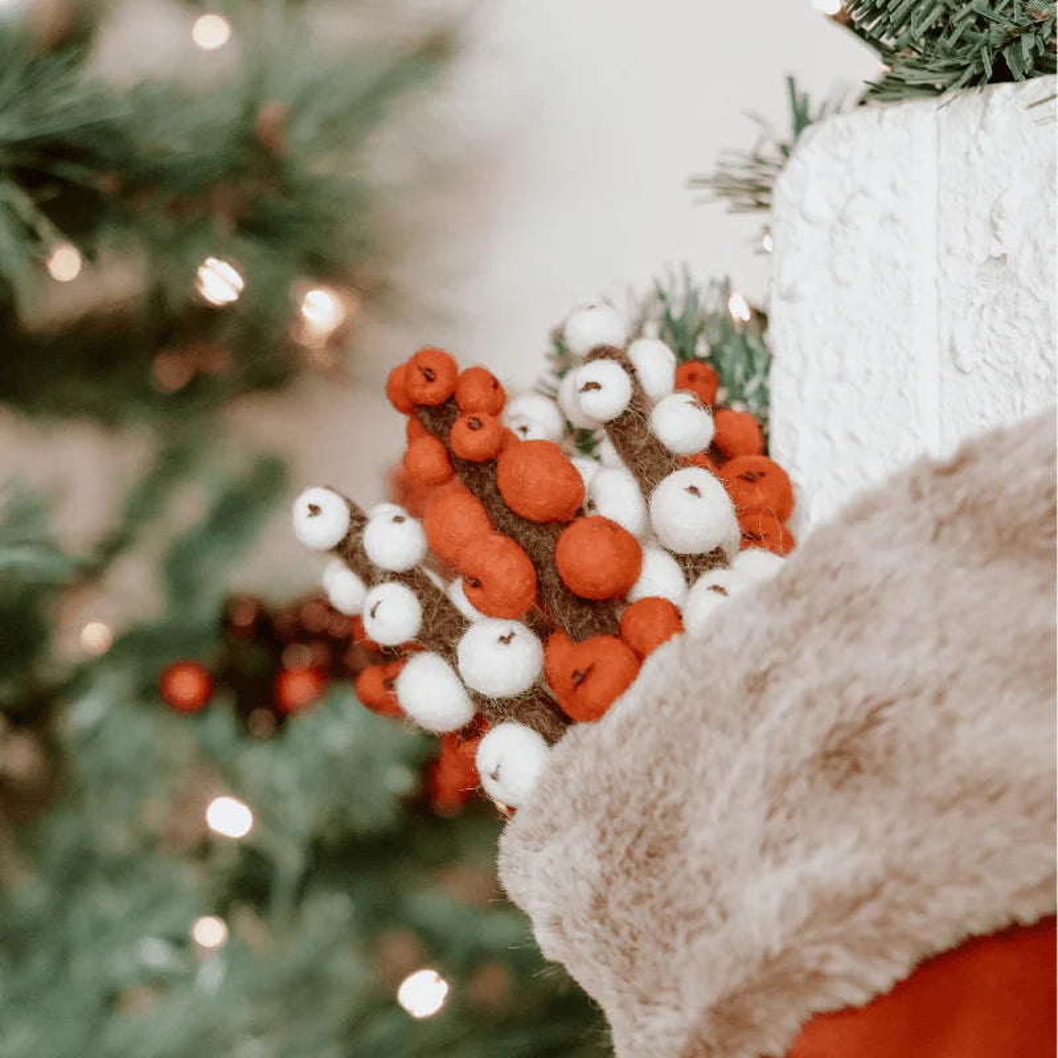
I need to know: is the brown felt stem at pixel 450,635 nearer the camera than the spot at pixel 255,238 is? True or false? True.
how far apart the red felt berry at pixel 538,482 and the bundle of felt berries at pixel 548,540 Approximately 1.7 centimetres.
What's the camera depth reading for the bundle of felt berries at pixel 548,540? Approximately 30.4 centimetres.
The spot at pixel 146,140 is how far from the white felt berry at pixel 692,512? Approximately 20.1 centimetres.
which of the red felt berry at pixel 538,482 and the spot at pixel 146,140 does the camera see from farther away The spot at pixel 146,140.
